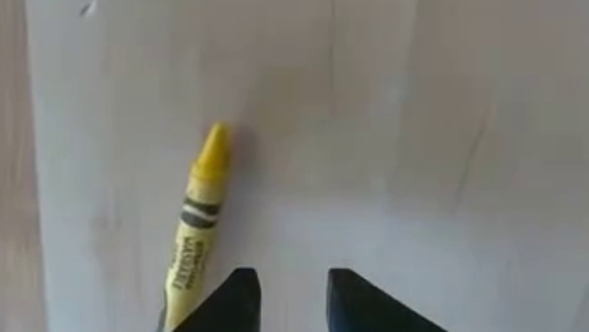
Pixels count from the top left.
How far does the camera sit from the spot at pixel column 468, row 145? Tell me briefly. The spot at pixel column 468, row 145 is at a depth of 12.5cm.
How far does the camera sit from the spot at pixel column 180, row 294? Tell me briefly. The spot at pixel column 180, row 294 is at a depth of 14.2cm.
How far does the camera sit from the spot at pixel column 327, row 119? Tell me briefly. The spot at pixel column 327, row 119 is at a depth of 12.8cm.
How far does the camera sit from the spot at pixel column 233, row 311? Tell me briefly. The spot at pixel column 233, row 311 is at a depth of 8.2cm.
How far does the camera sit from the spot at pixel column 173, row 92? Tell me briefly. The spot at pixel column 173, row 92 is at a depth of 13.1cm.
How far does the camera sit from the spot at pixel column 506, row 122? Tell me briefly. The spot at pixel column 506, row 122 is at a depth of 12.3cm.
